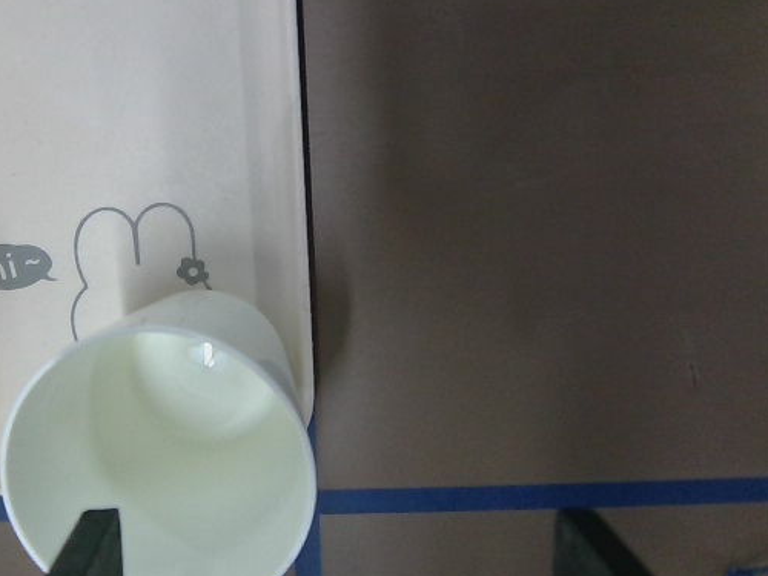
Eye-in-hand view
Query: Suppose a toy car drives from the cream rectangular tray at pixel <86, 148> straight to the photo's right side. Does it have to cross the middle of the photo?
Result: yes
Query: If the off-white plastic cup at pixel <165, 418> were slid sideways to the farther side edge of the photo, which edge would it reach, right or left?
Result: right
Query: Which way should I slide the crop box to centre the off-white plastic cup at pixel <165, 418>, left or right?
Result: left
